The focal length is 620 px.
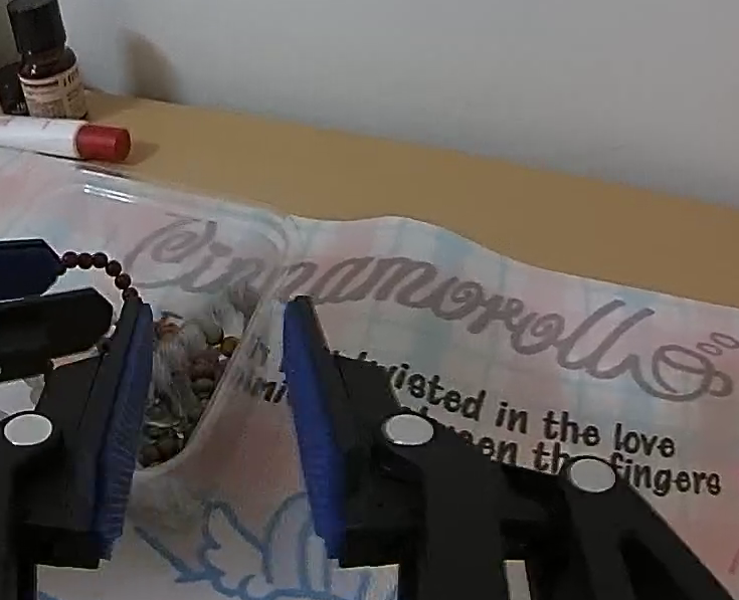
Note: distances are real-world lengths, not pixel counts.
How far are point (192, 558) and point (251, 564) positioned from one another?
0.065 feet

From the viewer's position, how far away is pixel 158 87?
14.31 inches

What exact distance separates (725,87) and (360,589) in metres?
0.29

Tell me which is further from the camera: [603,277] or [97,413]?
[603,277]

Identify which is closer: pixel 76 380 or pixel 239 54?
pixel 76 380

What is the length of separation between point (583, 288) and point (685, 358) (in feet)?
0.19

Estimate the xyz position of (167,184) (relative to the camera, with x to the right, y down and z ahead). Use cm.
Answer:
(-10.3, -5.8, 29.9)

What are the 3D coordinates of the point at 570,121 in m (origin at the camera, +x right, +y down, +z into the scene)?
(0.115, -0.091, 0.320)

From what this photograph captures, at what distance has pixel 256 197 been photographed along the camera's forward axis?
299 millimetres

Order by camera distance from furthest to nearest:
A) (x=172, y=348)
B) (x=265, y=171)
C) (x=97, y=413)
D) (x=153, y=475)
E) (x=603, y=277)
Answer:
(x=265, y=171)
(x=603, y=277)
(x=172, y=348)
(x=153, y=475)
(x=97, y=413)

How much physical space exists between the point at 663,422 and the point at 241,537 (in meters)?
0.16

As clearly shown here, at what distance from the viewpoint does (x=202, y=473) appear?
0.654ft

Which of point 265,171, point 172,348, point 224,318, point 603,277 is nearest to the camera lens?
point 172,348

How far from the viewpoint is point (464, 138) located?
1.123 feet

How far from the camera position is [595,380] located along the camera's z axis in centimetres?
23.9

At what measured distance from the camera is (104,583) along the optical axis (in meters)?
0.17

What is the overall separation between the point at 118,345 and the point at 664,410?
8.40 inches

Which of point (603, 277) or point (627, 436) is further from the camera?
point (603, 277)

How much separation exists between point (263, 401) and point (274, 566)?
6.4 cm

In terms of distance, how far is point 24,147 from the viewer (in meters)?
0.30

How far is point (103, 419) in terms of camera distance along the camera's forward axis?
0.08 meters

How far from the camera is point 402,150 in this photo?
33.4cm

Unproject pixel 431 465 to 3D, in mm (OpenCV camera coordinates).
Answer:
(9, 22, 82)
